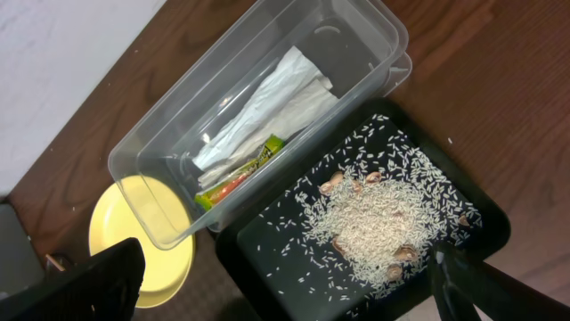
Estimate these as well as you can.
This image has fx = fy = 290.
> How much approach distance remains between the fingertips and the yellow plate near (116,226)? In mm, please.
289 millimetres
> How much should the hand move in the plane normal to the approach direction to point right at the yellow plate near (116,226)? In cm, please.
26 centimetres to the left; 21 centimetres down
